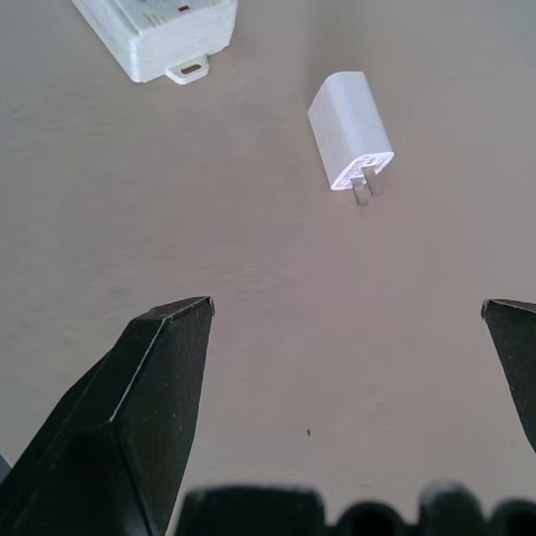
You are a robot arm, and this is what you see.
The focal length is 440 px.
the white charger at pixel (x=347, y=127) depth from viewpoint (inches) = 8.8
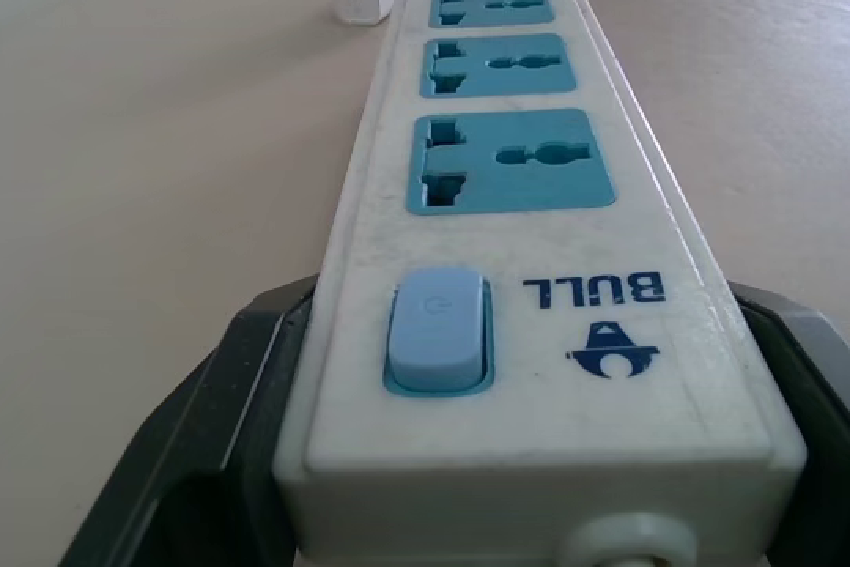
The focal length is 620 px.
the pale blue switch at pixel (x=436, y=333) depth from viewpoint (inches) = 2.7
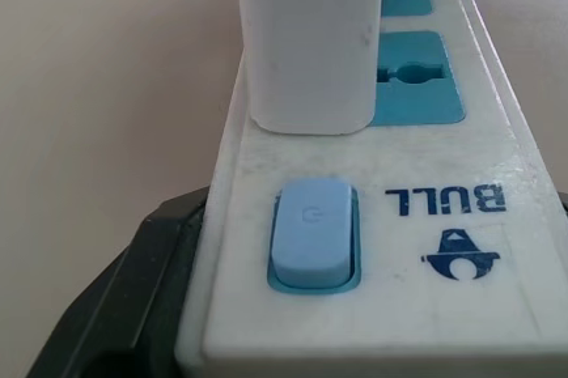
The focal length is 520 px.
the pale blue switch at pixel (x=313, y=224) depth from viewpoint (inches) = 2.8
